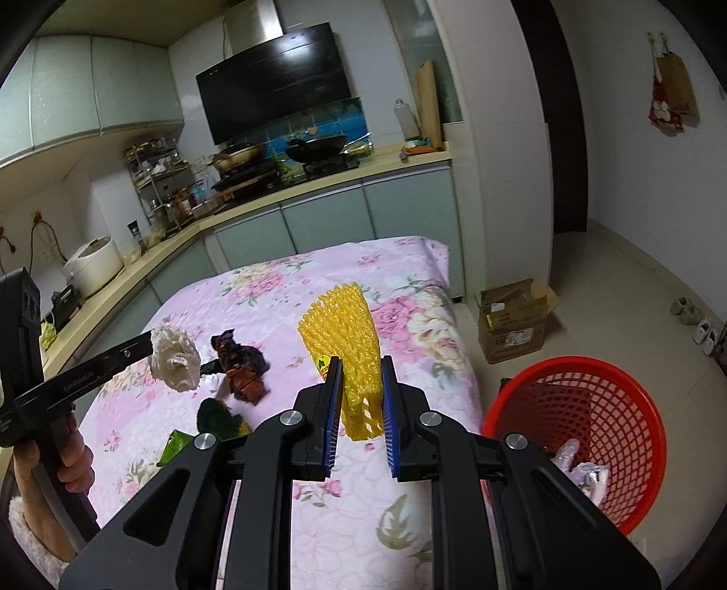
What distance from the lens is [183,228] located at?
124.4cm

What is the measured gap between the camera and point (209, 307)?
51.7 centimetres

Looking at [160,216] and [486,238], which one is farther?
[160,216]

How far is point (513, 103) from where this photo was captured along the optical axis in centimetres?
64.7

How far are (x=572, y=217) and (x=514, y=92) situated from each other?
1.57 m

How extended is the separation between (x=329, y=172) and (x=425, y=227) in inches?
19.56

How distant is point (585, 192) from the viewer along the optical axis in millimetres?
1549

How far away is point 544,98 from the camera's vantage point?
1.22 metres

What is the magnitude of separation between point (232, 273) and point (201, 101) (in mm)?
1485

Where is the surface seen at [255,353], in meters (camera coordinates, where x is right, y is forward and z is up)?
(-0.126, 0.315, -0.066)

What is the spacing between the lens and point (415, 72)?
97.9 cm

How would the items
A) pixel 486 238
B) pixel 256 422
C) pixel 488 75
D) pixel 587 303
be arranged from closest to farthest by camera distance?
pixel 256 422, pixel 488 75, pixel 486 238, pixel 587 303

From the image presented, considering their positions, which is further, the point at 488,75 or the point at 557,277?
the point at 557,277

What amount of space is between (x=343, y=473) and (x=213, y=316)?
410 millimetres

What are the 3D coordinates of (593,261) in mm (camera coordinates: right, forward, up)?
(1534, 1357, 243)

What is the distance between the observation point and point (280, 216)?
1.14 metres

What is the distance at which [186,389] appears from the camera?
0.19 metres

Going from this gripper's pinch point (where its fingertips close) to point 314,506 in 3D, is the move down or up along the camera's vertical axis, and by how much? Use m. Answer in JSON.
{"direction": "down", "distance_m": 0.126}

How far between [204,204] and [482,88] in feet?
4.72

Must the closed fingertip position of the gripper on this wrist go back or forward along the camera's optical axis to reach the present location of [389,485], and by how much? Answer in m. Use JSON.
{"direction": "forward", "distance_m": 0.046}

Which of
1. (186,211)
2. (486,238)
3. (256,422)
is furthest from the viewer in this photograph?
(186,211)

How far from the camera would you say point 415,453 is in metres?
0.07

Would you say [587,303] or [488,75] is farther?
[587,303]

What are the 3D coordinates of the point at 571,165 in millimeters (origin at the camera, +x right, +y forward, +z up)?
(1573, 1463, 989)

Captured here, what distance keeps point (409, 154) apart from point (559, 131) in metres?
1.36

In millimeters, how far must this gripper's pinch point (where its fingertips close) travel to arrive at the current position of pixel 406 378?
144

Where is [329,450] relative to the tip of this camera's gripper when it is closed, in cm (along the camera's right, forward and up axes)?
(-1.0, -6.0, -0.6)
